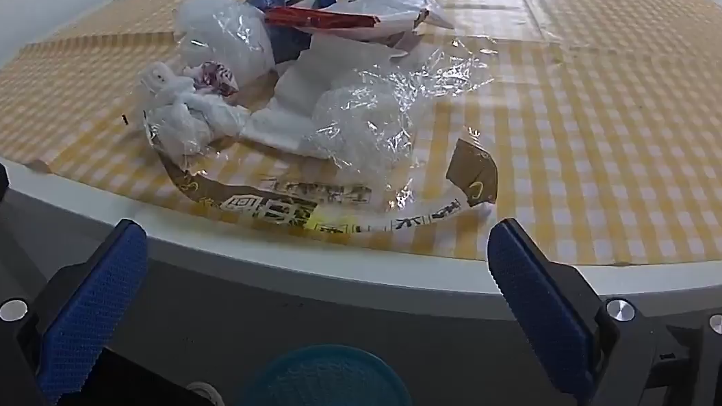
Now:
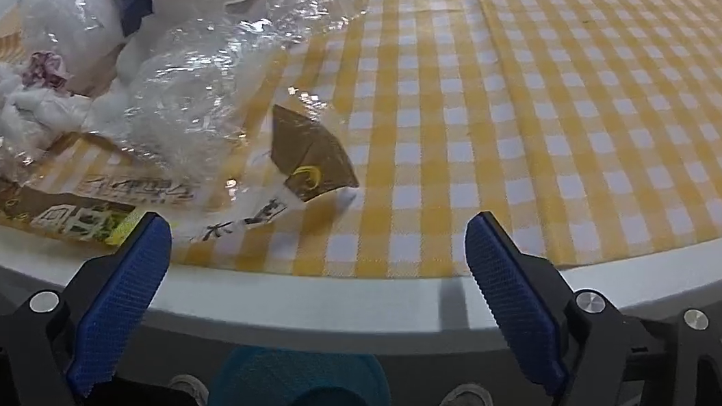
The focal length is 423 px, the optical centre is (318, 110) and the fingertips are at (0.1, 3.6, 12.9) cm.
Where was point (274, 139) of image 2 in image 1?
[451, 164]
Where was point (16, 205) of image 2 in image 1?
[191, 190]
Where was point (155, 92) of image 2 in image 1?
[349, 117]
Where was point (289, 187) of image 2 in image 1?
[466, 195]
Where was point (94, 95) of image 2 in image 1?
[251, 108]
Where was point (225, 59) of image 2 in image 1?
[403, 101]
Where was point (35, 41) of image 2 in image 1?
[197, 50]
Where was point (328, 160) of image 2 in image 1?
[489, 181]
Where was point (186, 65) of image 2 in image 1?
[373, 101]
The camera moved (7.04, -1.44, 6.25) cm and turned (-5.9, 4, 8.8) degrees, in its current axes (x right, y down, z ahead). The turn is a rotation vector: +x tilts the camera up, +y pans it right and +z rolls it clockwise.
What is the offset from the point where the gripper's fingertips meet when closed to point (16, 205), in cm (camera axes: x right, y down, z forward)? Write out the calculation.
Same point in image 1: (191, 190)
Lens distortion: too large to triangulate
Depth by eye ≈ 16.8 cm
Right of the camera ≈ -15.1 cm
Down from the camera ≈ 4.8 cm
From the fingertips = (right, down, depth) − fingertips = (-15.1, 4.8, 16.8) − (0.1, 3.6, 12.9) = (-15.2, 1.2, 3.9) cm
Between the fingers? no
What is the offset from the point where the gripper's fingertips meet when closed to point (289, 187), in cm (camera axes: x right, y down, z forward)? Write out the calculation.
Same point in image 1: (466, 195)
Lens distortion: too large to triangulate
Depth by eye ≈ 13.7 cm
Right of the camera = (x − centre x) × depth ÷ focal length = (289 − 318) × 13.7 ÷ 423 = -0.9 cm
Down from the camera = (y − centre y) × depth ÷ focal length = (187 − 110) × 13.7 ÷ 423 = 2.5 cm
From the fingertips = (right, down, depth) − fingertips = (-0.9, 2.5, 13.7) − (0.1, 3.6, 12.9) = (-1.0, -1.1, 0.8) cm
Between the fingers? maybe
